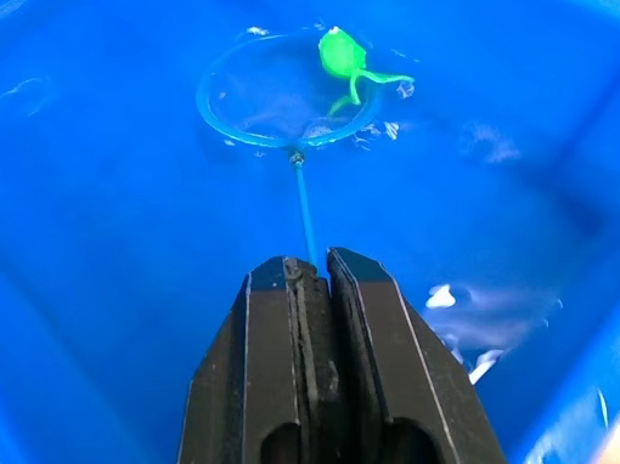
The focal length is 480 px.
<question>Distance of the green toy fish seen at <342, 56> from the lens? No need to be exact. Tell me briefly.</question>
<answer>Somewhere near 187 mm.</answer>
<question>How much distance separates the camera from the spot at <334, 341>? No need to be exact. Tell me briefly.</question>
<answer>About 70 mm.</answer>
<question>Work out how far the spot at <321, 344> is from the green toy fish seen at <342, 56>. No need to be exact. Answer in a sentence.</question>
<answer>The distance is about 147 mm.</answer>
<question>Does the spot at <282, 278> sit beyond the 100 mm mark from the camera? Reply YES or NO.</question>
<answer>NO</answer>
